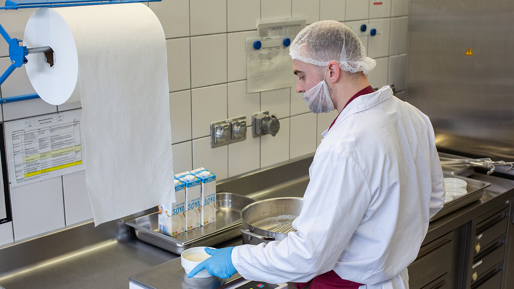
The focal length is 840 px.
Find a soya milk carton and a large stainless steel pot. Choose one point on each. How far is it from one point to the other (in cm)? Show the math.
Soya milk carton: pixel (174, 212), depth ≈ 285.4 cm
Large stainless steel pot: pixel (267, 218), depth ≈ 302.8 cm
Gap in the image plane ≈ 32.3 cm
Depth gap = 302.8 - 285.4 = 17.4 cm
Straight-line distance = sqrt(gap in the image plane^2 + depth gap^2) = sqrt(32.3^2 + 17.4^2) = 36.7 cm
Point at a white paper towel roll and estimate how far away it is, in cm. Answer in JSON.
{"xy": [111, 98], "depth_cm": 238.1}
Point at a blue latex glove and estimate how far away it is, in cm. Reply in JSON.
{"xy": [216, 263], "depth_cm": 244.7}
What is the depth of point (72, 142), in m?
2.774
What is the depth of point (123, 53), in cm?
237.2
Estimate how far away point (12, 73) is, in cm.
260.9
